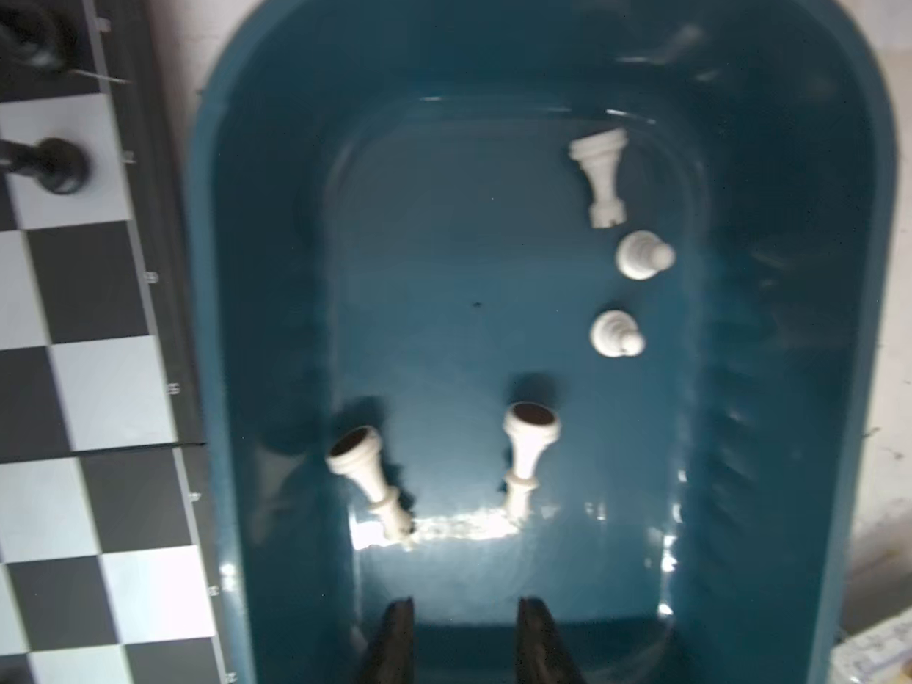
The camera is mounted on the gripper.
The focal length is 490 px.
Question: If a perception system reported the white pawn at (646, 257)'s side relative to the gripper in the camera view without error, which side would it report, right or left?
Answer: right

Question: If the left and right halves of the photo were swapped, would the white pawn end up in the right half?
Answer: no

